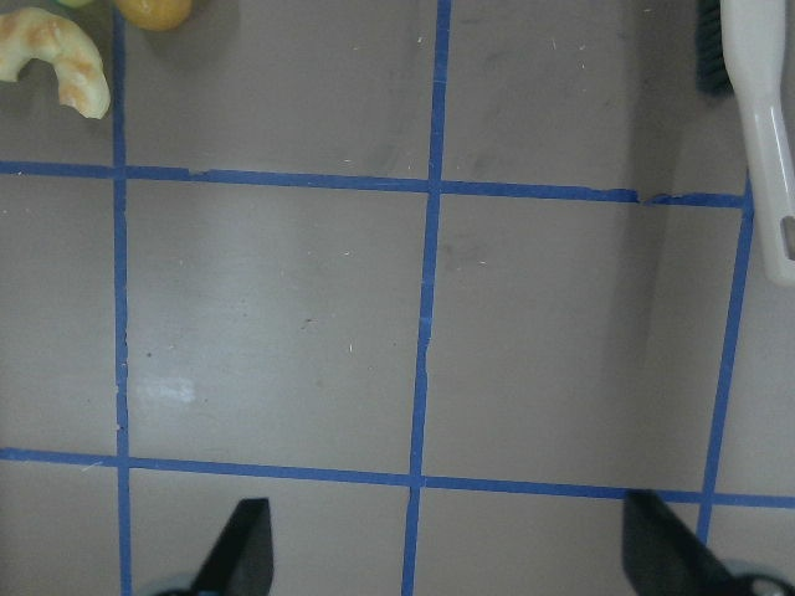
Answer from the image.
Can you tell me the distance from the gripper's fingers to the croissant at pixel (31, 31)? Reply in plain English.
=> The gap between the jaw tips and the croissant at pixel (31, 31) is about 448 millimeters.
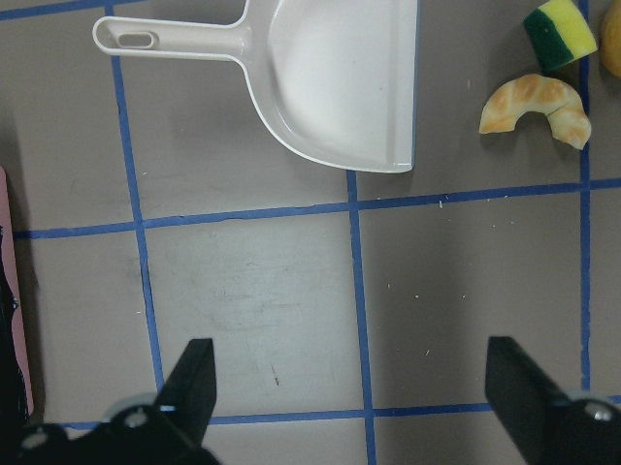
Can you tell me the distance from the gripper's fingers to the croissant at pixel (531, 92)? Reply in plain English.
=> The gap between the jaw tips and the croissant at pixel (531, 92) is about 374 millimeters.
